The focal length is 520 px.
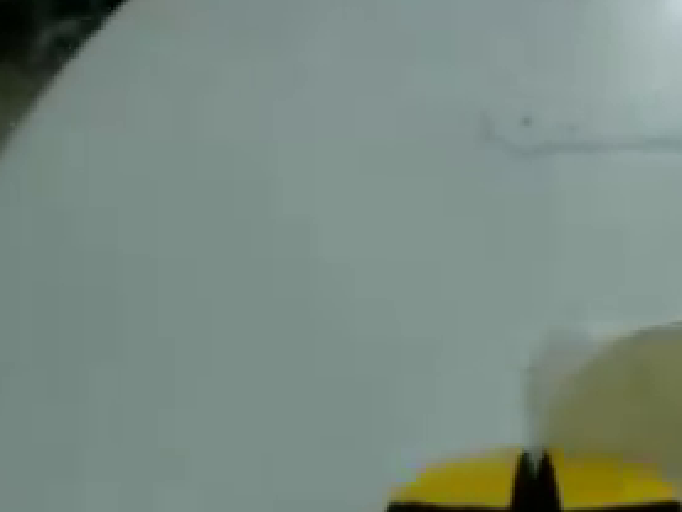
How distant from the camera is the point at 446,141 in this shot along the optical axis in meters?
0.371

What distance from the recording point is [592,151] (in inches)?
13.89

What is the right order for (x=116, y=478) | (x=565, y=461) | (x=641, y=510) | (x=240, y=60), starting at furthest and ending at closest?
(x=240, y=60) → (x=116, y=478) → (x=565, y=461) → (x=641, y=510)

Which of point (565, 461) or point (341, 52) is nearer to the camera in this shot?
point (565, 461)

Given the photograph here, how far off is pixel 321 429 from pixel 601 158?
277mm

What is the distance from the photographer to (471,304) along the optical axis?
26.9 cm

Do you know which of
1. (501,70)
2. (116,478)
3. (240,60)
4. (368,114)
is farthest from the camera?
(240,60)

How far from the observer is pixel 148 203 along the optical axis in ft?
1.148

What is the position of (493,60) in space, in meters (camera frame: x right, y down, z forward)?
(0.138, -0.189, 0.463)

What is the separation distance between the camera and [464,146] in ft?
1.195

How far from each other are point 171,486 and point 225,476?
2.8 centimetres

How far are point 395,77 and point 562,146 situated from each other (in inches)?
6.49

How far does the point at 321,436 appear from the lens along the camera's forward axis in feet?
0.746

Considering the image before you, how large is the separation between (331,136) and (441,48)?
0.608 feet

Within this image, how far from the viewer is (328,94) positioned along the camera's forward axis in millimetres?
428

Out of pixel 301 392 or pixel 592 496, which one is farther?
pixel 301 392

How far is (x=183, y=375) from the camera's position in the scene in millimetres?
256

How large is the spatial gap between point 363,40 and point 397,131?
175 millimetres

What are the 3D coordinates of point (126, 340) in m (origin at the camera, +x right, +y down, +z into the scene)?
(-0.123, 0.046, 0.273)

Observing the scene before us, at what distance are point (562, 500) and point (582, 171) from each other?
1.006 feet

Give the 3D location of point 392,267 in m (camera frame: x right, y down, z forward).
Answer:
(0.029, 0.006, 0.292)

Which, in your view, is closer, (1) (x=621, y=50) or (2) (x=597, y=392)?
(2) (x=597, y=392)

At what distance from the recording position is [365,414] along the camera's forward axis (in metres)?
0.232
